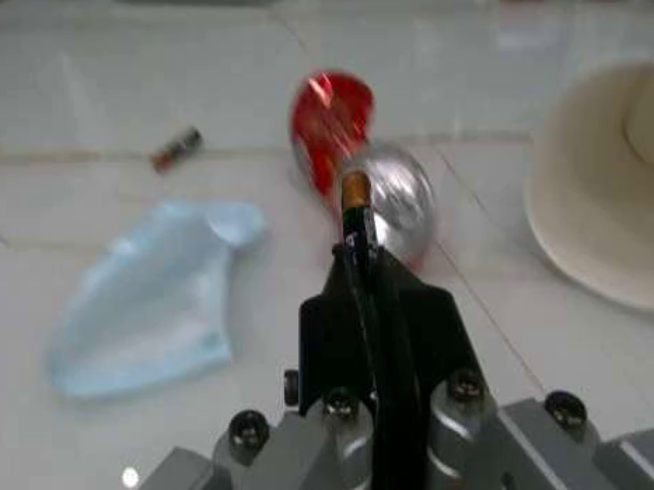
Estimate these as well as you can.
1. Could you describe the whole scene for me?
A black gripper reaches in from the bottom, holding a small dark cylinder with a copper-coloured end that looks like a battery. Beyond it, on a pale tiled surface, are a crushed-looking red and silver object, a light blue piece of thin material, another small battery-like cylinder and part of a cream rounded object.
2. How far away does point (472, 262) sit from the point where this was shot?
248 mm
3. Estimate the distance that separates point (502, 445) and the pale wrapper @ (153, 303).
216 mm
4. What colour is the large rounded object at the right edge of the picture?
Cream or off-white.
5. Tell me the distance from the viewpoint to the pale wrapper @ (153, 303).
252 mm
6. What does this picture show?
It shows a gripper holding a small battery-like cylinder above a pale tiled surface with a few scattered items on it.
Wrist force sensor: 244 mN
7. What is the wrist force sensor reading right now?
The wrist force sensor reads 244 mN.
